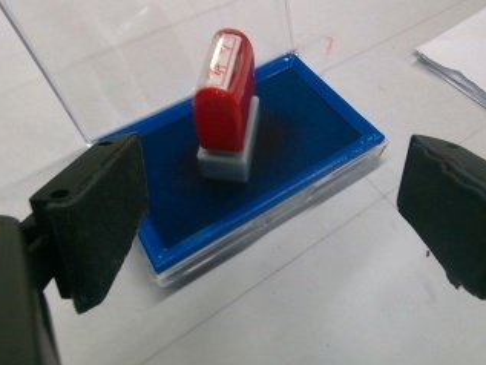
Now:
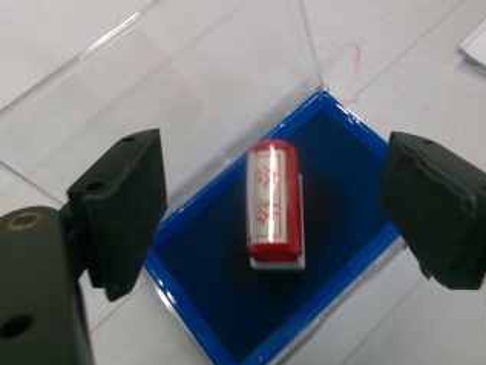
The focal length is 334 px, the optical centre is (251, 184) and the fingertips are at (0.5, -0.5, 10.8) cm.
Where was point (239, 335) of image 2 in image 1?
[175, 225]
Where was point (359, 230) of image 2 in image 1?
[304, 158]
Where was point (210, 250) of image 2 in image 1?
[164, 154]
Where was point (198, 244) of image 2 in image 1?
[154, 148]
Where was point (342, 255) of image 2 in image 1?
[284, 174]
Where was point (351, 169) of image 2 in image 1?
[307, 113]
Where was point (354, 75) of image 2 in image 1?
[325, 58]
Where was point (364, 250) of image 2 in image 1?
[306, 171]
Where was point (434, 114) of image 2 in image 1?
[388, 93]
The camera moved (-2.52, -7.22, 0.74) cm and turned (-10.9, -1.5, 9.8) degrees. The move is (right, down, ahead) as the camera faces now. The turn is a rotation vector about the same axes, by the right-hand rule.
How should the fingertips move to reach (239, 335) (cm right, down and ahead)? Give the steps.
Match in image 1: (175, 225)
Lens distortion: small
Corrected for the turn = (175, 225) rotated by (10.9, 1.5, -9.8) degrees = (187, 173)
Shift in y = 173 - 335 = -162 px
Pixels from centre = 173 - 184 = -11 px
Depth = (focal length * move down - pixels from centre * move ahead) / shift = (334 * (-7.22) - (-11) * 0.74) / (-162) = (-2411.48 - (-8.14)) / (-162) = -2403.34 / (-162) = 14.8 cm
Right of the camera = (x - centre x) * depth / focal length = (239 - 251) * 14.8 / 334 = -0.5 cm
Down from the camera = (y - centre y) * depth / focal length = (335 - 184) * 14.8 / 334 = 6.7 cm
From the fingertips = (right, down, depth) - fingertips = (-0.5, 6.7, 14.8) - (0.5, -0.5, 10.8) = (-1.0, 7.2, 4.0) cm
Between the fingers? no
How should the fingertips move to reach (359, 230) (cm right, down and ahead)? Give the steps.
Match in image 1: (304, 158)
Lens distortion: small
Corrected for the turn = (304, 158) rotated by (10.9, 1.5, -9.8) degrees = (304, 82)
Shift in y = 82 - 230 = -148 px
Pixels from centre = 82 - 184 = -102 px
Depth = (focal length * move down - pixels from centre * move ahead) / shift = (334 * (-7.22) - (-102) * 0.74) / (-148) = (-2411.48 - (-75.48)) / (-148) = -2336 / (-148) = 15.8 cm
Right of the camera = (x - centre x) * depth / focal length = (359 - 251) * 15.8 / 334 = 5.1 cm
Down from the camera = (y - centre y) * depth / focal length = (230 - 184) * 15.8 / 334 = 2.2 cm
From the fingertips = (right, down, depth) - fingertips = (5.1, 2.2, 15.8) - (0.5, -0.5, 10.8) = (4.6, 2.7, 5.0) cm
Between the fingers? no
